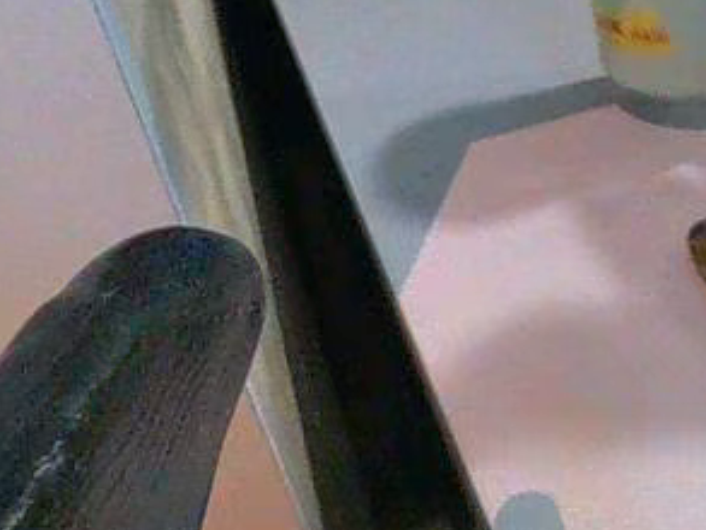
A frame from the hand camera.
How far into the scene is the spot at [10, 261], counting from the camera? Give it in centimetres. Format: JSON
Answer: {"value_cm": 19.7}
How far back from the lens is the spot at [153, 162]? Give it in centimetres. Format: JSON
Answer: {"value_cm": 19.2}
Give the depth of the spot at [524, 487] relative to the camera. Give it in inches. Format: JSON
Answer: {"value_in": 9.9}
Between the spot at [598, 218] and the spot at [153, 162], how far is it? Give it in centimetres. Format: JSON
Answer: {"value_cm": 18.3}
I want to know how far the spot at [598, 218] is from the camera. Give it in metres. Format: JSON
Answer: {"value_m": 0.329}
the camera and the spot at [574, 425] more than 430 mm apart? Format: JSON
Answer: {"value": false}
